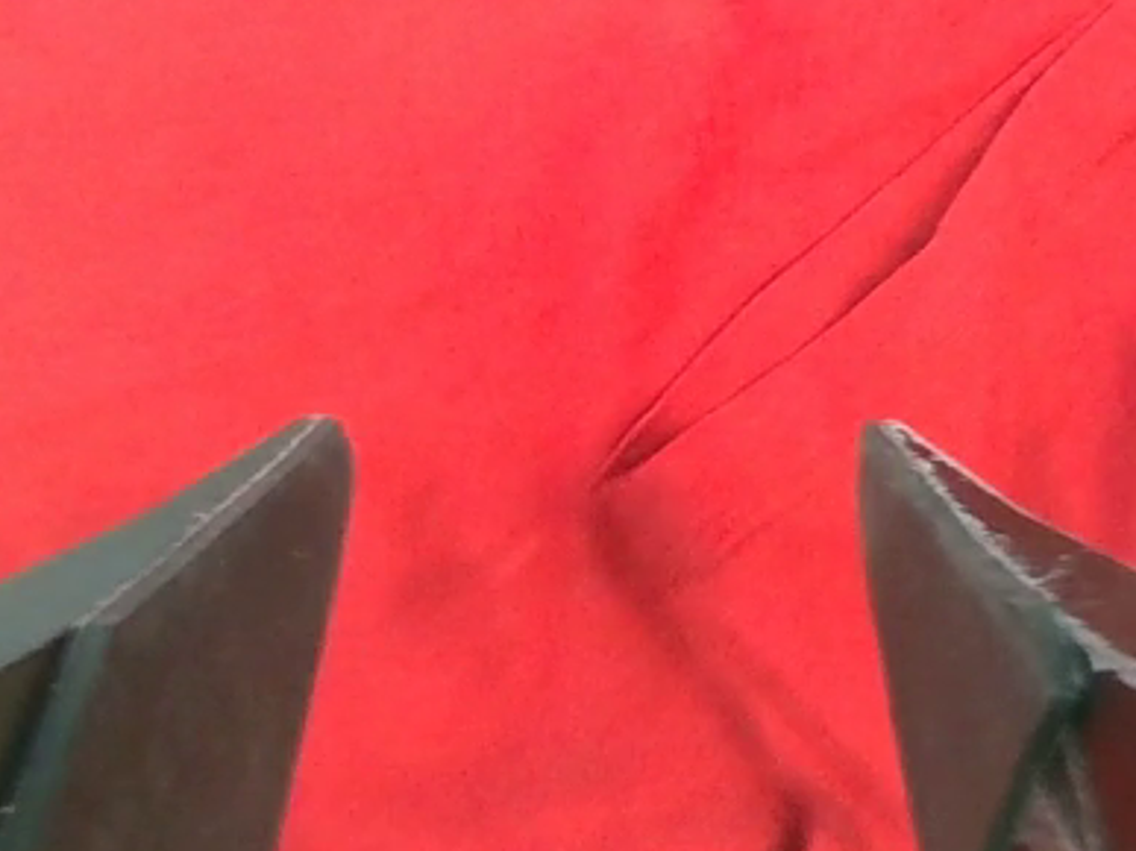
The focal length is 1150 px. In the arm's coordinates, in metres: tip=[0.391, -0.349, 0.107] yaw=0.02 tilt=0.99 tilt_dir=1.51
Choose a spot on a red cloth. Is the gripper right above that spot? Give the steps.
Red cloth: at (920, 42)
Where the gripper would land: (559, 439)
Offset right in the image ≈ 0.080 m
Offset up in the image ≈ 0.088 m
Image right, in the arm's axes = (cos(yaw), sin(yaw)) = (cos(0.02), sin(0.02)) = (1.000, 0.020)
Image up, in the arm's axes = (-sin(yaw), cos(yaw)) = (-0.020, 1.000)
Move = offset right * image right + offset up * image up = 0.080 * (1.000, 0.020) + 0.088 * (-0.020, 1.000) = (0.078, 0.090) m
Target = tip + move = (0.391, -0.349) + (0.078, 0.090) = (0.469, -0.259) m
Distance to move = sqrt(0.078^2 + 0.090^2) = 0.119 m
Lined up (within 0.02 m)? 0.119 >= 0.02, so no
